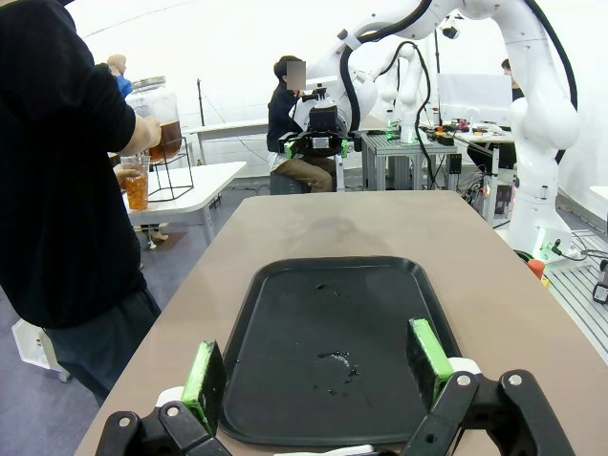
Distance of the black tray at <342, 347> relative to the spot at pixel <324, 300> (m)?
~0.10 meters
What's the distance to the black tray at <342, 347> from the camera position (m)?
~0.39 meters
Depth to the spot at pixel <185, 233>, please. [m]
~3.07 meters
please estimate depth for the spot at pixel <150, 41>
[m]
~3.53 meters
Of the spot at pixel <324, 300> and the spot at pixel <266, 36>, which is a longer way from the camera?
the spot at pixel <266, 36>
